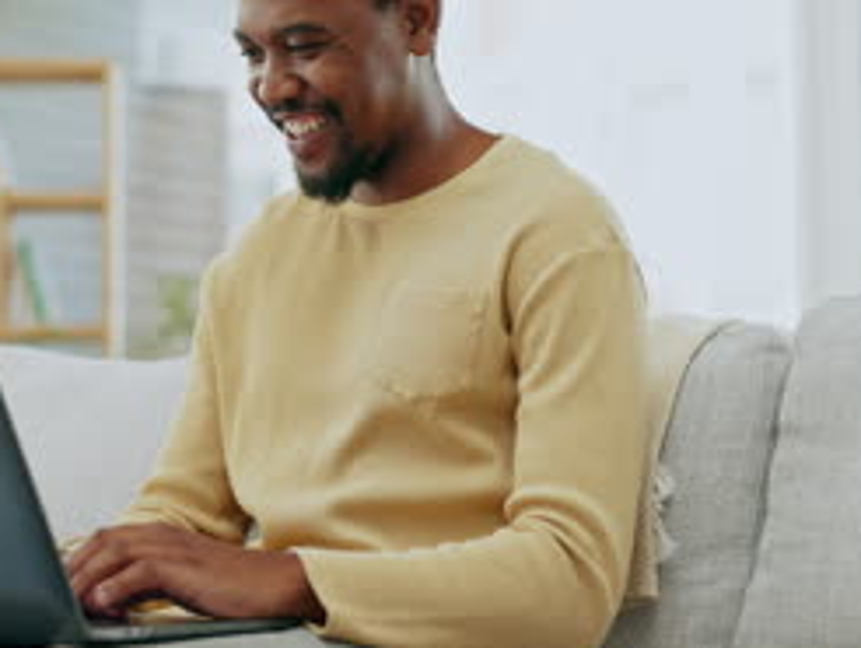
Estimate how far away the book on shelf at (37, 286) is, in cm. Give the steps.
Edge pixels: (20, 237), (48, 324)
True size ≈ 20.0 cm
Apparent size = √((48 − 20)² + (324 − 237)²) = 91 px
Focal length ≈ 2050 px
Depth = focal length × true size / apparent size = 2050 × 20.0 / 91 = 450.5 cm
